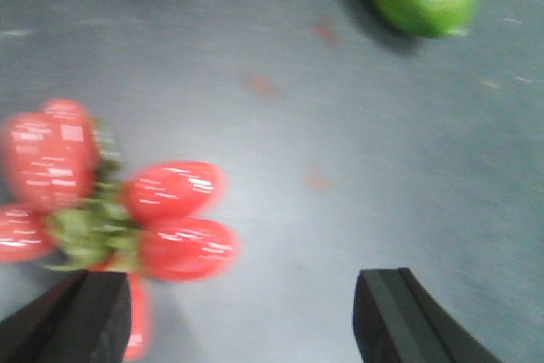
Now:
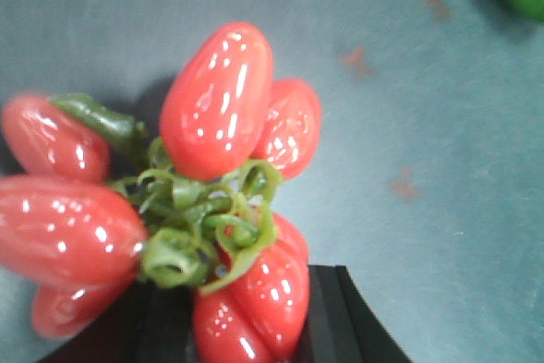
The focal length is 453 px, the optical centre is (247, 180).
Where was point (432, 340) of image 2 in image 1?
hidden
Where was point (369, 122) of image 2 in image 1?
[279, 132]
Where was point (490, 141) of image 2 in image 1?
[391, 136]
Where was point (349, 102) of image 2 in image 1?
[259, 118]
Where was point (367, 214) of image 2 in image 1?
[286, 207]
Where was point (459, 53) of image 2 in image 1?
[352, 68]
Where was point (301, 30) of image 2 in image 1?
[210, 67]
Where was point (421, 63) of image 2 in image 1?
[319, 80]
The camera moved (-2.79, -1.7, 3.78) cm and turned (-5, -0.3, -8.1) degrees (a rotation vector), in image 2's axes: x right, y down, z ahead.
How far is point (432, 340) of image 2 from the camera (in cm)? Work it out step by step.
In image 1: hidden, so can't triangulate
Estimated depth: about 18.9 cm
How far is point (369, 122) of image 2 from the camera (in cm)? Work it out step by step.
In image 1: (279, 132)
Lens distortion: small
Corrected for the turn = (279, 132) rotated by (5, 0.3, 8.1) degrees = (291, 97)
Disparity in x = 291 - 369 = -78 px
Pixels from centre = 291 - 247 = 44 px
Depth = (focal length * move right - pixels from centre * move ahead) / disparity = (453 * (-2.79) - 44 * 3.78) / (-78) = (-1263.87 - 166.32) / (-78) = -1430.19 / (-78) = 18.3 cm
